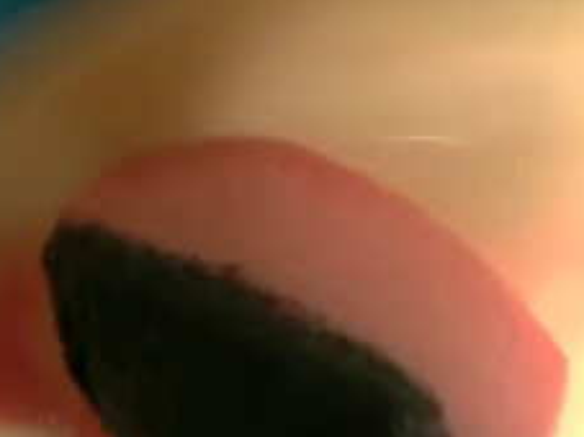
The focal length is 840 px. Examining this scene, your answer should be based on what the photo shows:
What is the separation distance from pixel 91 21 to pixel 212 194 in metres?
0.022

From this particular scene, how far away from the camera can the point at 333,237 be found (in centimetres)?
9.1

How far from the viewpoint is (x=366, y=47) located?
0.287 ft

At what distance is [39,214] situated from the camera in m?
0.088

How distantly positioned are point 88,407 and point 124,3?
0.046 meters

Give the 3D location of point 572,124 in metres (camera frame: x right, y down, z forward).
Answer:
(0.029, -0.010, 0.092)

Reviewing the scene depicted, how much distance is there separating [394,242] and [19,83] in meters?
0.043

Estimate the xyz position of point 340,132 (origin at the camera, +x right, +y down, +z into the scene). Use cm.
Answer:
(0.5, -0.9, 9.0)

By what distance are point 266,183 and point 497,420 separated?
0.039 meters

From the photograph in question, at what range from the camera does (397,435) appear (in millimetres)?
96

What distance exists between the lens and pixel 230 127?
0.291 ft

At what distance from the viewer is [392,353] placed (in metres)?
0.094

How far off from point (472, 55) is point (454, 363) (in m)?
0.034

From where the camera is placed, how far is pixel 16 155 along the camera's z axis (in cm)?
8.6

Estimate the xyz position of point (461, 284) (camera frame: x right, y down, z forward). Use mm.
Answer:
(18, 7, 95)

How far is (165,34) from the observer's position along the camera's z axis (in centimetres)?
8.5

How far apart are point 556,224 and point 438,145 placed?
0.63 inches

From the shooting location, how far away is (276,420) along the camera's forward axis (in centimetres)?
8.5
